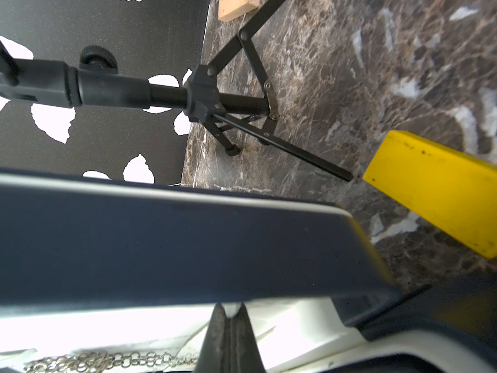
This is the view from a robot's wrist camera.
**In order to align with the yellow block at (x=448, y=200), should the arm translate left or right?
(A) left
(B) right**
(B) right

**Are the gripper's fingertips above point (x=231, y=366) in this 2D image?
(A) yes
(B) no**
(A) yes

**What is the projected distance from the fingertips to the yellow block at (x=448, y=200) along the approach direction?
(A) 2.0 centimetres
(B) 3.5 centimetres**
(A) 2.0 centimetres

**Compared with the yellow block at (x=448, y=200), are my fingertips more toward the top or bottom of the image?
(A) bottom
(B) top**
(A) bottom

